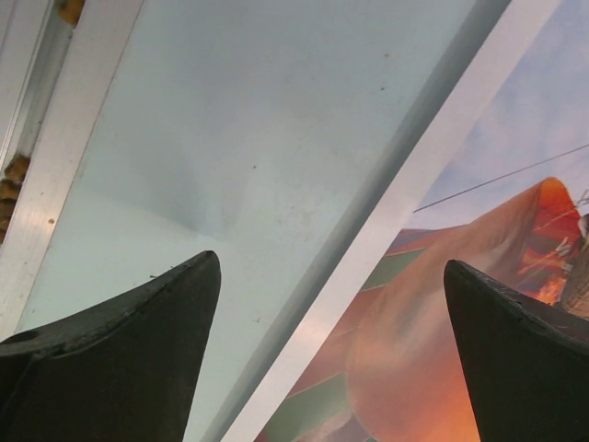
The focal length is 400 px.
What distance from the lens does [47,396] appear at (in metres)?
0.067

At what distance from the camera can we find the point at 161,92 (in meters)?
0.138

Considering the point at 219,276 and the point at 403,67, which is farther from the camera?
the point at 219,276

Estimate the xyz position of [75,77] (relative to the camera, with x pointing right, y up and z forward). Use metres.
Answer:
(-0.070, 0.046, 0.134)

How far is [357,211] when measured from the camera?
16.1 centimetres

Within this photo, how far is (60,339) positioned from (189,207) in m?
0.083

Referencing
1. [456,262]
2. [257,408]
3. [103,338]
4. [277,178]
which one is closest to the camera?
[103,338]

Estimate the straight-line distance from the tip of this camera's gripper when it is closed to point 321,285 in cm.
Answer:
2.8

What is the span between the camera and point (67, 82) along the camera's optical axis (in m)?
0.135

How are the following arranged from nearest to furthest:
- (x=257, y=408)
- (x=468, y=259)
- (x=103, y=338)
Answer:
(x=103, y=338) < (x=468, y=259) < (x=257, y=408)

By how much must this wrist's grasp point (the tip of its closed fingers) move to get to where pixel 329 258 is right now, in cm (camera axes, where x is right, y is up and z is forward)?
(0.2, 0.2, 2.1)

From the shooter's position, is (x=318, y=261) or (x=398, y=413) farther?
(x=398, y=413)

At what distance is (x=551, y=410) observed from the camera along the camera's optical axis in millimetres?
70

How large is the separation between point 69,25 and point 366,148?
105mm

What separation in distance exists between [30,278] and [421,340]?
0.566ft

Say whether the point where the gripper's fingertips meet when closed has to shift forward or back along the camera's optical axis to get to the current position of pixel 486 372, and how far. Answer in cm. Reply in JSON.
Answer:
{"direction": "back", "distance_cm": 4.8}

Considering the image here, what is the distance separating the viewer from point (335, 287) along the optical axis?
0.176 m

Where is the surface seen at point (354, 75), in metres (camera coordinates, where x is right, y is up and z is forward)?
(0.022, 0.052, 0.139)

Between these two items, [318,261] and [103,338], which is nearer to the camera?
[103,338]

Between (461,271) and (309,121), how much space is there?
0.075 metres

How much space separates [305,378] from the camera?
19.6 cm

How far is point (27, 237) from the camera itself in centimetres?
15.6

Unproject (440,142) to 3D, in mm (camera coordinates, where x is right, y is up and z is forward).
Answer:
(58, 31, 151)

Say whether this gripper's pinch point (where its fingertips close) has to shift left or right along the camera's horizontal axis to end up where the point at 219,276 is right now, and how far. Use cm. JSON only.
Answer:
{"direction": "left", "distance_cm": 4.3}

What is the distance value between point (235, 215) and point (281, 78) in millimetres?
54

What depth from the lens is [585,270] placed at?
183 mm

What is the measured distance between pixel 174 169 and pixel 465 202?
0.118m
